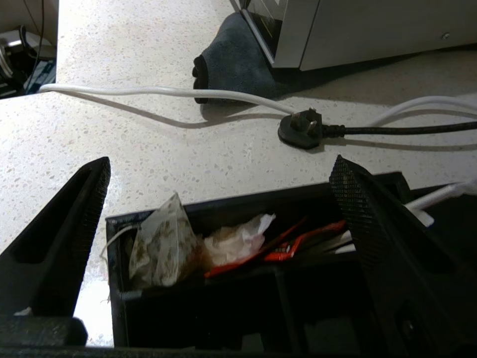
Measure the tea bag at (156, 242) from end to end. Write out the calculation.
Physical size ≈ 3.5 cm
Edge pixels: (145, 219), (176, 282)
Apparent size = √((176 - 145)² + (282 - 219)²) = 70 px
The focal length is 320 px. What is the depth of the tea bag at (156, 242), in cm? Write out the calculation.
Distance = focal length · physical size / apparent size = 320 · 3.5 / 70 = 16.0 cm
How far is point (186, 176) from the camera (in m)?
0.286
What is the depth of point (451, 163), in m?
0.296
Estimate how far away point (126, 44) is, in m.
0.394
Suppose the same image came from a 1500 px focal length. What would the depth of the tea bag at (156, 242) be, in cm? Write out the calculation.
Distance = focal length · physical size / apparent size = 1500 · 3.5 / 70 = 75.0 cm
